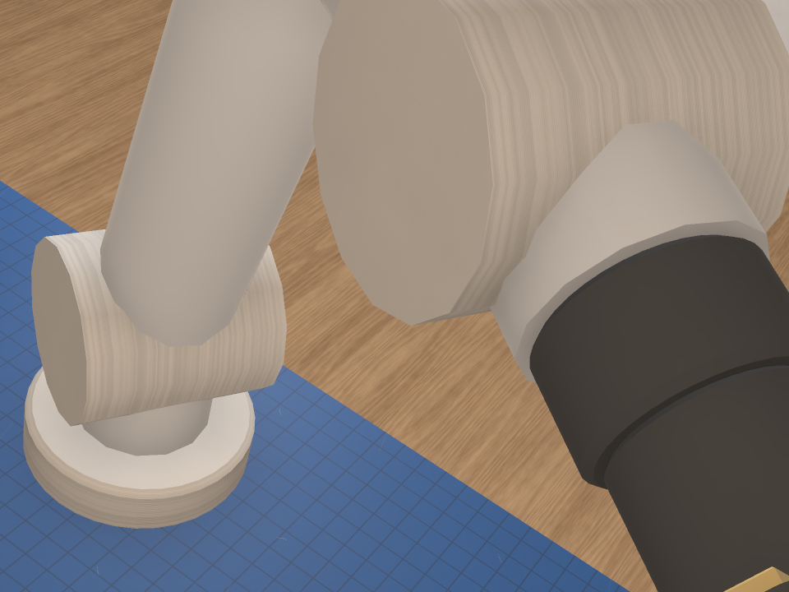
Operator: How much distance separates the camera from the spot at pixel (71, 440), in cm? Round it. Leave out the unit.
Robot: 74
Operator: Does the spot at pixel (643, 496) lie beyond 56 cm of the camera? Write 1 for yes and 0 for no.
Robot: 0
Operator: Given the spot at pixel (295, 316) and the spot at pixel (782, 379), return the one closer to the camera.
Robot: spot at pixel (782, 379)
